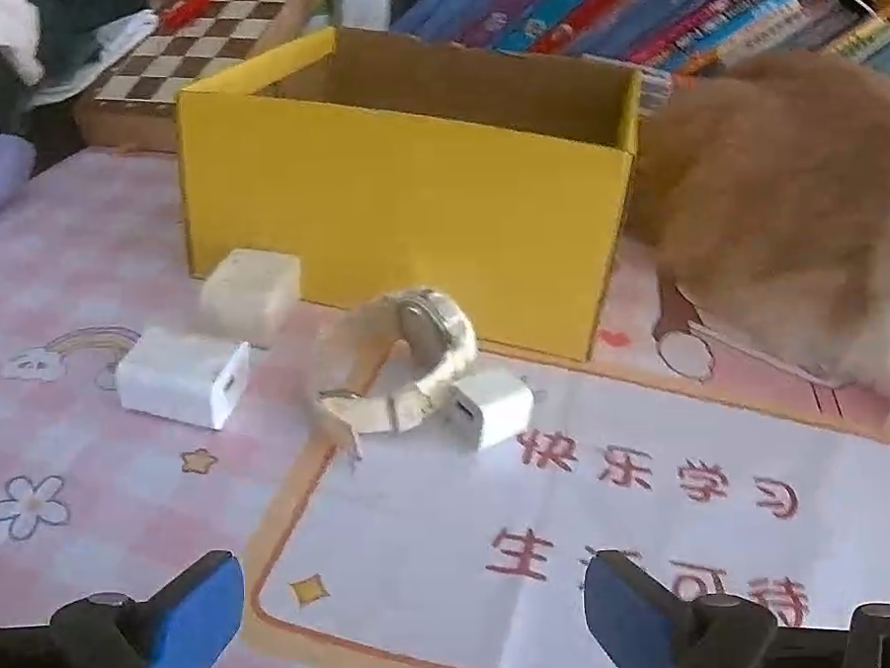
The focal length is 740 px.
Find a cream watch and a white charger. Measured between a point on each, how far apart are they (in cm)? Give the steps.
Cream watch: pixel (421, 316), depth ≈ 34.4 cm
White charger: pixel (190, 378), depth ≈ 31.6 cm
Gap across the image ≈ 10.6 cm
Depth gap = 34.4 − 31.6 = 2.8 cm
Total distance = √(gap across the image² + depth gap²) = √(10.6² + 2.8²) = 11.0 cm
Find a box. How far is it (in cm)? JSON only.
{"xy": [387, 160], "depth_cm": 35.0}
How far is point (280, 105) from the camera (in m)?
0.35
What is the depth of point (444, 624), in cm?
25.5
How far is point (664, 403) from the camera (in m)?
0.36
